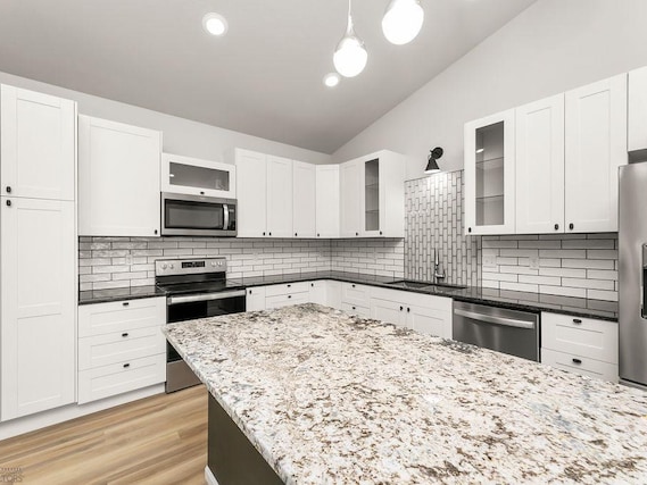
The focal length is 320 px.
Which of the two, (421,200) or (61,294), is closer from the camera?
(61,294)

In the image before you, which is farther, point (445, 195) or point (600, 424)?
point (445, 195)

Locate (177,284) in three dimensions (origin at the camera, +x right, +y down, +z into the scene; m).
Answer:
(-1.51, 0.44, 3.29)

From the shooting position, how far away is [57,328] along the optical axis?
90.1 inches

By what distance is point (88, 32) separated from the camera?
2.30 m

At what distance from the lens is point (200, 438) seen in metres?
2.17

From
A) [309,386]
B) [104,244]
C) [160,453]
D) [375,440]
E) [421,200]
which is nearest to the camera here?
[375,440]

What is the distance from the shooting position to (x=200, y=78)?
2.93 meters

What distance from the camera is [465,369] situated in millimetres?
1050

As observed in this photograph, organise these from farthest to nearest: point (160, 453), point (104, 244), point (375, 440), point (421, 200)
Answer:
point (421, 200) > point (104, 244) > point (160, 453) > point (375, 440)

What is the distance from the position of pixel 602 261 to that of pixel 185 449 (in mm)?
3245

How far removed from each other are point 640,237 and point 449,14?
7.48ft

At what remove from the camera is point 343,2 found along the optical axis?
8.17ft

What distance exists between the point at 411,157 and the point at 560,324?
2.30 meters

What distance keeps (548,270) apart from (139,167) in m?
3.64

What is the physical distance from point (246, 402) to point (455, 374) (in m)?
0.64

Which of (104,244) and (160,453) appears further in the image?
(104,244)

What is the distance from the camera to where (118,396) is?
8.52 ft

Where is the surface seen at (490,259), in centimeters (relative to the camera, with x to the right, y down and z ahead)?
(159, 16, 306)

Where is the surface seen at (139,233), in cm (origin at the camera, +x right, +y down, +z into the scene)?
(-164, -8, 281)

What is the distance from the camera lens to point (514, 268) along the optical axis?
2909 millimetres

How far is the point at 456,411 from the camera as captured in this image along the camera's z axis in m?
0.79

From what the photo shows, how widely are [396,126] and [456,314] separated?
7.76 ft
